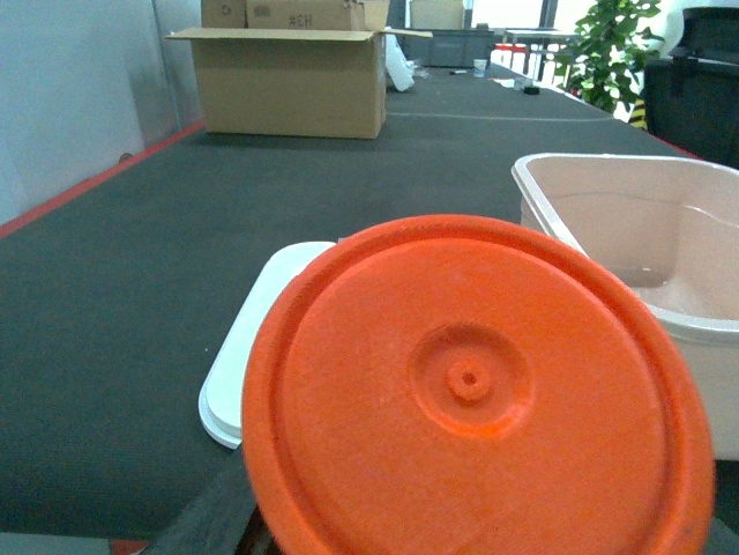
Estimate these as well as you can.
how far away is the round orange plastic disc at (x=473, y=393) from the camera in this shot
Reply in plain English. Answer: Depth: 2.7 inches.
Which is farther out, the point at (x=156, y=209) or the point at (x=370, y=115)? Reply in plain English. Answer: The point at (x=370, y=115) is deeper.
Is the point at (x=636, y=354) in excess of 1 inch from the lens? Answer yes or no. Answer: yes
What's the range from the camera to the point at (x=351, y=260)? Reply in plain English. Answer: Somewhere near 2.7 inches.
